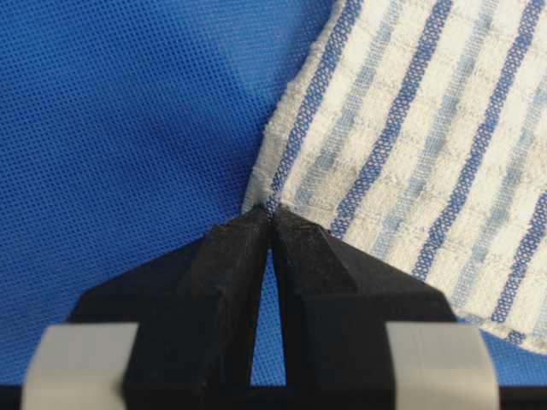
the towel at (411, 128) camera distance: 0.151 meters
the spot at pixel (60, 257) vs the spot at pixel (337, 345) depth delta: 0.081 meters
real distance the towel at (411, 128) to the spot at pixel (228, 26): 0.058 meters
